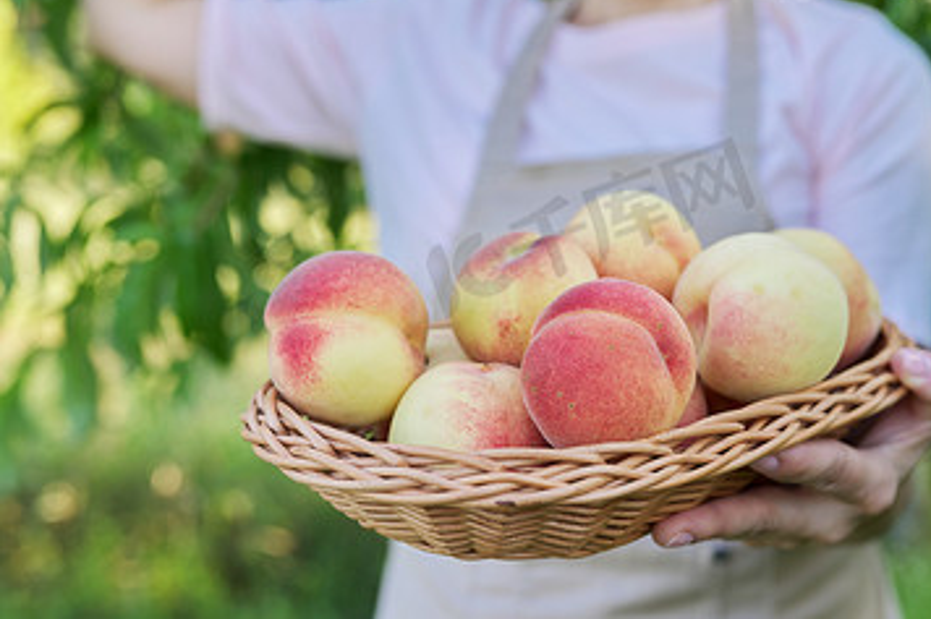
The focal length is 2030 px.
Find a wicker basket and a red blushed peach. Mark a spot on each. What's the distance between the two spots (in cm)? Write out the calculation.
Wicker basket: at (555, 479), depth ≈ 83.5 cm
Red blushed peach: at (762, 317), depth ≈ 90.6 cm
Offset in the image plane ≈ 11.1 cm
Depth offset = 90.6 − 83.5 = 7.1 cm
Distance = √(offset in the image plane² + depth offset²) = √(11.1² + 7.1²) = 13.2 cm
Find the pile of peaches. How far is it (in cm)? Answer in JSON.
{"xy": [574, 333], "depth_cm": 87.2}
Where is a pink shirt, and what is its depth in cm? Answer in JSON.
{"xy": [592, 103], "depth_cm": 128.2}
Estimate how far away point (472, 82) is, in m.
1.31
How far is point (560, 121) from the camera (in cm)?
127.6
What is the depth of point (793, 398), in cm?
89.7
